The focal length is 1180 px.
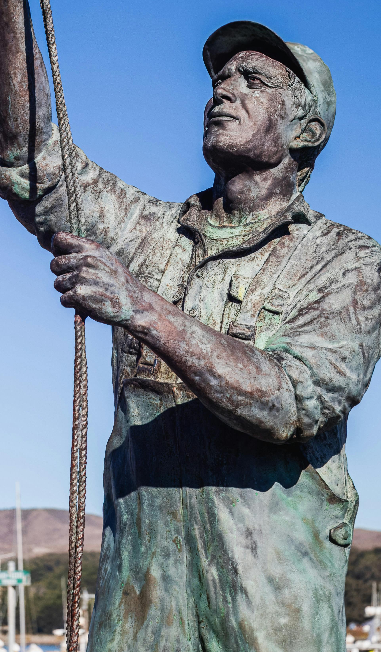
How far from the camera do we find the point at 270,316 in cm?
296

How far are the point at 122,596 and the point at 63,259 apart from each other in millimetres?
913

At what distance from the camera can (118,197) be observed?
332 cm

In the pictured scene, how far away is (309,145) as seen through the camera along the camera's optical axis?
327cm

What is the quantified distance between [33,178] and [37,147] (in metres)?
0.08

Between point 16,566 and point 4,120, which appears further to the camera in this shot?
point 16,566

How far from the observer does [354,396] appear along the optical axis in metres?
2.76

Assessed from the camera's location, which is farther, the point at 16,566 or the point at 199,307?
the point at 16,566

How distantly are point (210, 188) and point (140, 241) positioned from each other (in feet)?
0.88

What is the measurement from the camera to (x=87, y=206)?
3268mm

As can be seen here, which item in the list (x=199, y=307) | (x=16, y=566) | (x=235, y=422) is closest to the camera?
(x=235, y=422)

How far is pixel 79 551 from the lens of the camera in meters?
2.74

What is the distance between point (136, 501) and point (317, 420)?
1.86ft

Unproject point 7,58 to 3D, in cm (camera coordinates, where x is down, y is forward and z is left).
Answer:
(-68, 298, 47)

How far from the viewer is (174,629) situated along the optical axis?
288 centimetres

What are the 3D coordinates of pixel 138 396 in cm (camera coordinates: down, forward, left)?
(18, 299, 13)

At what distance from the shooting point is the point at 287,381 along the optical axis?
258cm

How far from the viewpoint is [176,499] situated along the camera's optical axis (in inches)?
114

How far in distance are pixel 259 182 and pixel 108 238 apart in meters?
0.46

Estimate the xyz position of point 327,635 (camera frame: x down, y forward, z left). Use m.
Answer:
(0.73, 2.81, -0.32)

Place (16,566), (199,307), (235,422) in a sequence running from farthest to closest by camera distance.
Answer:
(16,566) > (199,307) > (235,422)

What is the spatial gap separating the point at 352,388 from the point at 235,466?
34 centimetres
